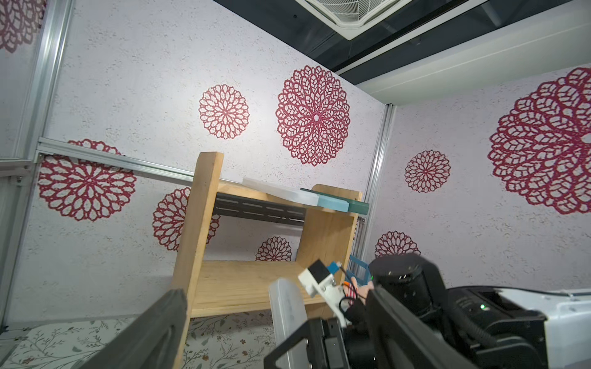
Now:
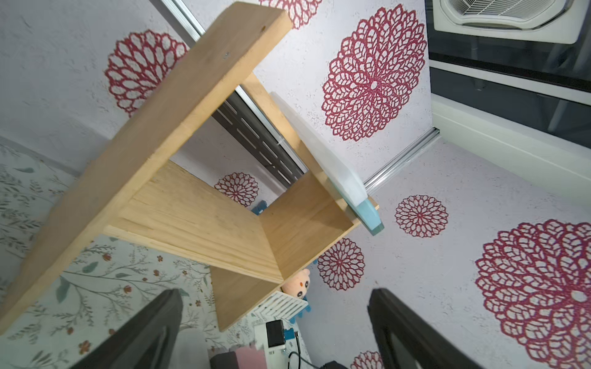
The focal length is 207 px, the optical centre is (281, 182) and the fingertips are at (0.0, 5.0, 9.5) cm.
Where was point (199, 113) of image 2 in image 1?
[206, 218]
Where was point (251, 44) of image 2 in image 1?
[212, 174]
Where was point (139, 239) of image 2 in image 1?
[213, 310]
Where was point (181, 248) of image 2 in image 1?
[242, 305]
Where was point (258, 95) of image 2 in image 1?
[229, 190]
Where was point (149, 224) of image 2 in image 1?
[215, 300]
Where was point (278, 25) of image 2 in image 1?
[218, 159]
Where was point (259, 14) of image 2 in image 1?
[209, 157]
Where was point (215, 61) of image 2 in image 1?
[202, 188]
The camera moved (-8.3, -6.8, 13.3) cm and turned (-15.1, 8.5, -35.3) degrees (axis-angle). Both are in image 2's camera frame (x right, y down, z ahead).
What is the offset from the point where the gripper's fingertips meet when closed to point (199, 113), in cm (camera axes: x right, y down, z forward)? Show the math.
Match in image 1: (206, 218)
Lens distortion: small, but non-square pixels can throw off triangulation
Estimated depth ~ 18.9 cm
Right of the camera ~ -7.4 cm
Down from the camera ~ -5.9 cm
From the fingertips = (right, down, depth) - fingertips = (-7.4, -5.9, 18.9) - (0.0, 5.0, 9.5) = (-7.4, -10.9, 9.4) cm
Would the fingertips close on that exact spot? no
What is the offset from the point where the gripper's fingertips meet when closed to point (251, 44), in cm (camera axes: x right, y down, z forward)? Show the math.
Match in image 1: (212, 174)
Lens distortion: small
Without the rotation = (212, 174) rotated by (15.1, -8.5, 35.3) degrees = (209, 64)
Shift in x = 209 - 251 = -42 px
Pixels from centre = 209 - 281 = -72 px
Depth = (focal length * move right - pixels from centre * move ahead) / shift = (207 * (-8.3) - (-72) * 13.3) / (-42) = (-1718.1 - (-957.6)) / (-42) = -760.5 / (-42) = 18.1 cm
Right of the camera ~ -2.6 cm
Down from the camera ~ -11.3 cm
From the fingertips = (right, down, depth) - fingertips = (-2.6, -11.3, 18.1) - (0.0, 5.0, 9.5) = (-2.6, -16.3, 8.6) cm
Would the fingertips close on that exact spot? no
